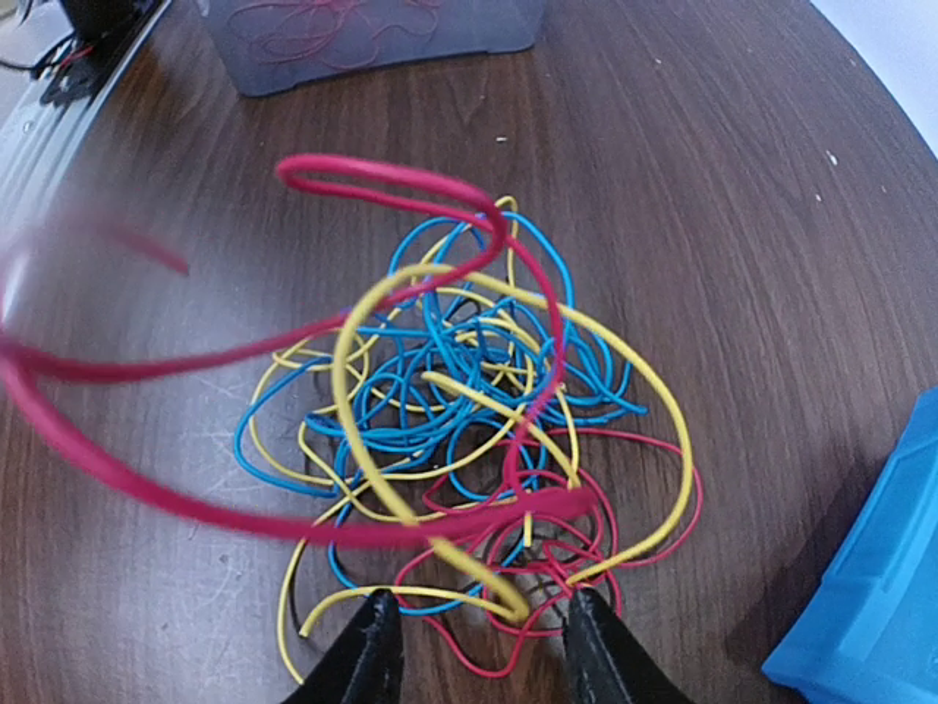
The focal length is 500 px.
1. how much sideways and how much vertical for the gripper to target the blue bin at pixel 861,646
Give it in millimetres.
Right by 117 millimeters, down by 38 millimeters.
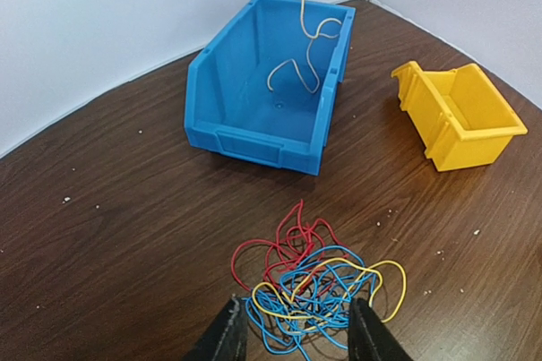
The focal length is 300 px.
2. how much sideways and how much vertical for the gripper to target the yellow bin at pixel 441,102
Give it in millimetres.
Right by 168 millimeters, up by 12 millimeters.
